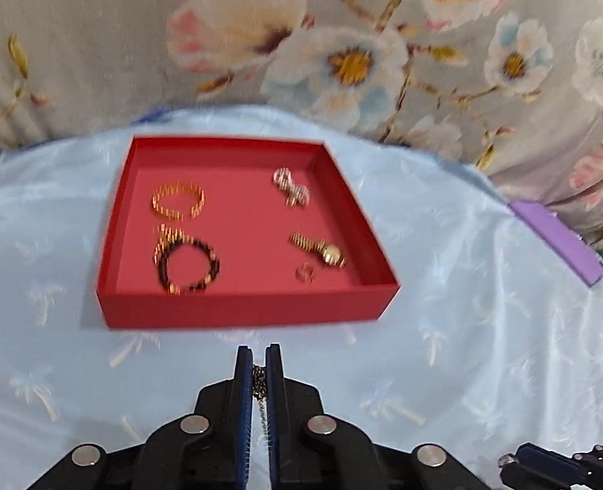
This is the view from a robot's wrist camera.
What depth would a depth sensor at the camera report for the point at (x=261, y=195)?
Approx. 41.9 centimeters.
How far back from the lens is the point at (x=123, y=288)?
Approx. 28.0 centimeters.
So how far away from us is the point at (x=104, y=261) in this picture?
Approx. 24.1 centimeters.
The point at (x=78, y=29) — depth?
Approx. 32.9 centimeters.
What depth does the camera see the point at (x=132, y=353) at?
Approx. 23.5 centimeters.
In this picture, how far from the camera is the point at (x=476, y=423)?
Approx. 24.7 centimeters.
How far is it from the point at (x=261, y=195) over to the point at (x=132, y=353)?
Approx. 24.5 centimeters.
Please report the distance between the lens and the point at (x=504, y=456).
Approx. 21.5 centimeters.
